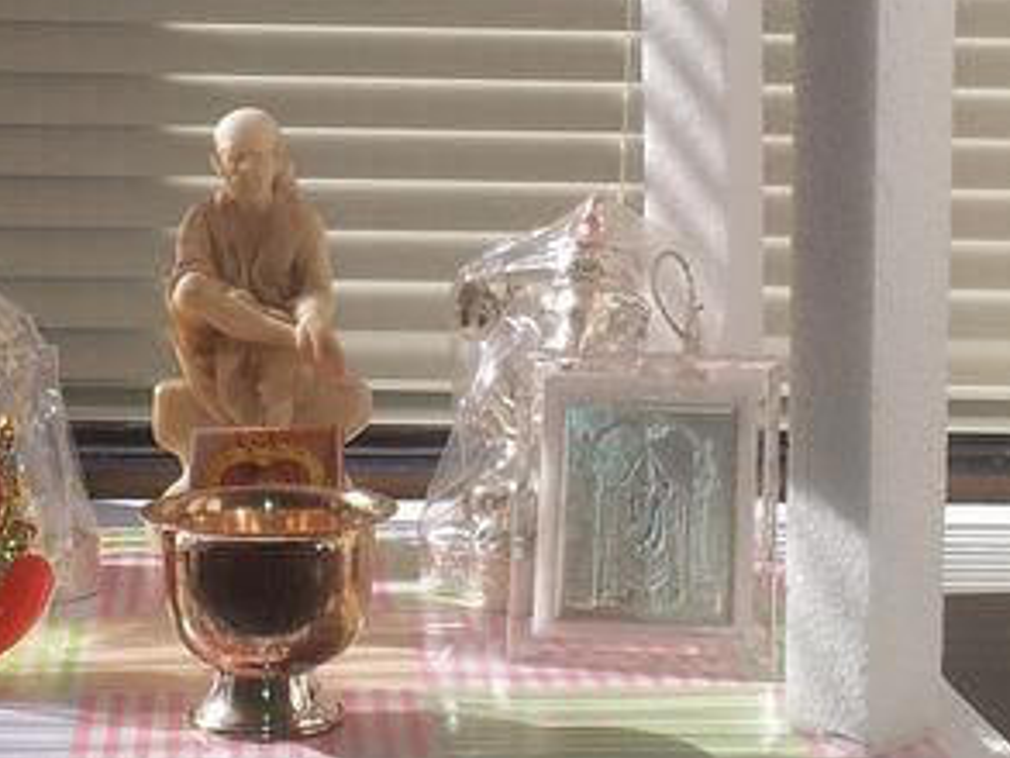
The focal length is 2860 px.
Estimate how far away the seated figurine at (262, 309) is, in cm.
118.2
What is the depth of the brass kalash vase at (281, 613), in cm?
100.4
